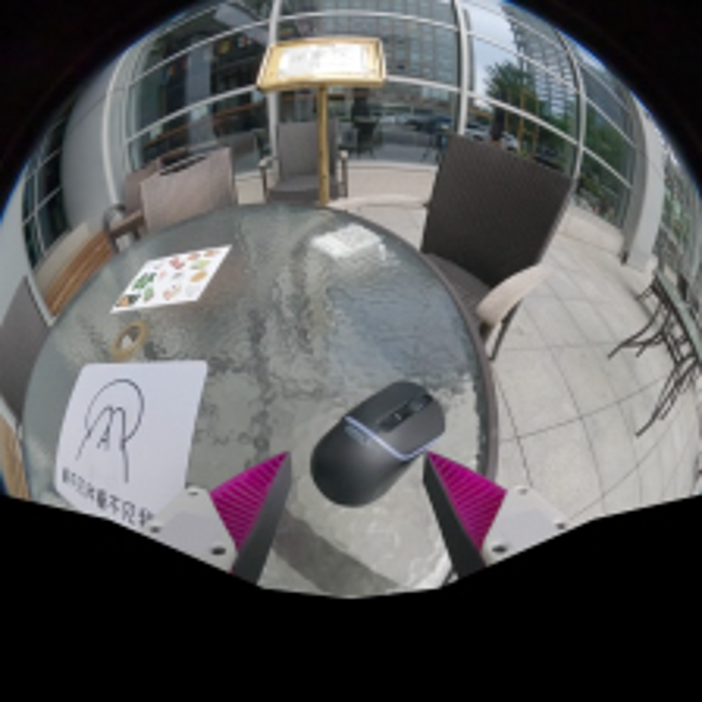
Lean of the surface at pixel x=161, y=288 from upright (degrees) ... 89
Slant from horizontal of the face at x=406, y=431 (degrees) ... 24
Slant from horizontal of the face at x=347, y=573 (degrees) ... 0
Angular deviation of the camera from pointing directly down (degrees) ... 40
